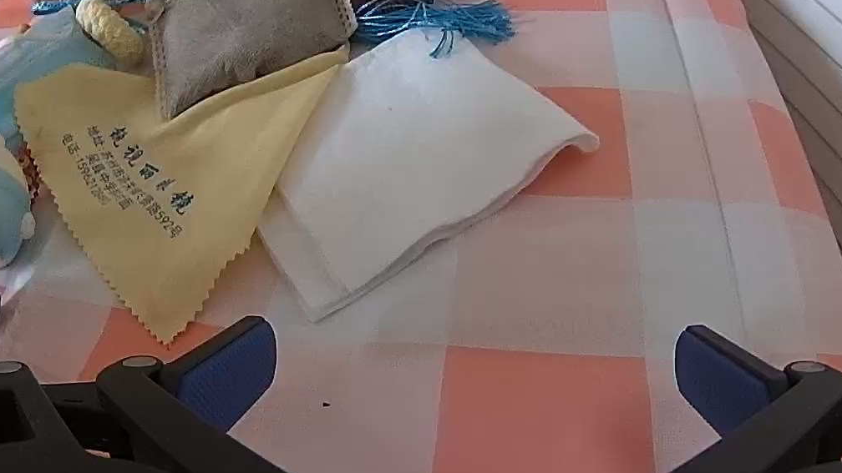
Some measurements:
If you stood beside the camera facing the same way as the lens, which side is the grey pouch on, left or right?
A: left B: right
A

After turning this image 90 degrees to the left, is the grey pouch in the bottom or top half?
A: top B: bottom
B

